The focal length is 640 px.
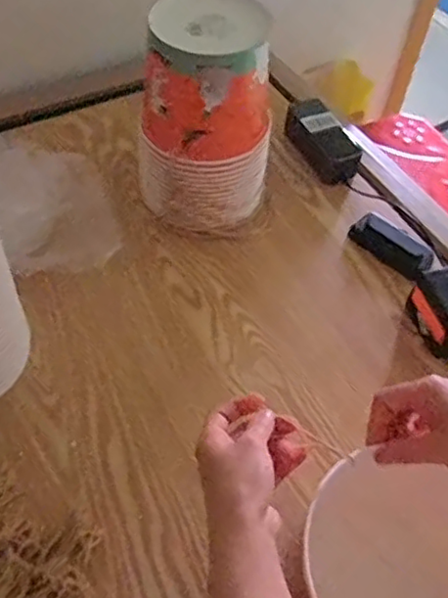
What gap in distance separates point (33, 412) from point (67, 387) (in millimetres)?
43

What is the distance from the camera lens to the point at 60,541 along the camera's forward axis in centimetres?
57.4

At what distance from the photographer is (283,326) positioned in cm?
74.5

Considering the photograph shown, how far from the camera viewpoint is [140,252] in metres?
0.786

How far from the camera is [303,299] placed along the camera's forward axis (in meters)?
0.769

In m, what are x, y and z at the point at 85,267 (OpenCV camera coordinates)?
(-0.165, -0.038, 0.761)

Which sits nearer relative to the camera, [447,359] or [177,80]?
[177,80]

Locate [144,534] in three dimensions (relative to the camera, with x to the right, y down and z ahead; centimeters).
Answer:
(-7.3, 21.5, 59.8)

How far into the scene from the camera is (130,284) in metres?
0.762

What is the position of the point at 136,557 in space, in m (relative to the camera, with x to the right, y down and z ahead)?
(-0.078, 0.229, 0.582)

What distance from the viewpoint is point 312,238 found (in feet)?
2.706

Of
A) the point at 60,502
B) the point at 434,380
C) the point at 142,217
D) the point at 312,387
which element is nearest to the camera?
the point at 434,380

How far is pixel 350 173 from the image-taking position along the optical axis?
0.858m

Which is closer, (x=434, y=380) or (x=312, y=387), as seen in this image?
(x=434, y=380)

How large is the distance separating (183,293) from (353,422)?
0.800 feet

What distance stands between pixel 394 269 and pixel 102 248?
14.21 inches

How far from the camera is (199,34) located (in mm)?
671

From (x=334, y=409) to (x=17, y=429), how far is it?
32.6cm

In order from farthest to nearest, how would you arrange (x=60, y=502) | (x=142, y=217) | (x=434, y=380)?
(x=142, y=217), (x=60, y=502), (x=434, y=380)

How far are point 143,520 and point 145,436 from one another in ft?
0.279

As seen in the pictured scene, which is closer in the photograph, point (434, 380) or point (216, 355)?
point (434, 380)

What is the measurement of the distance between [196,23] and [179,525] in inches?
20.12

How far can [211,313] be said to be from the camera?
2.464ft
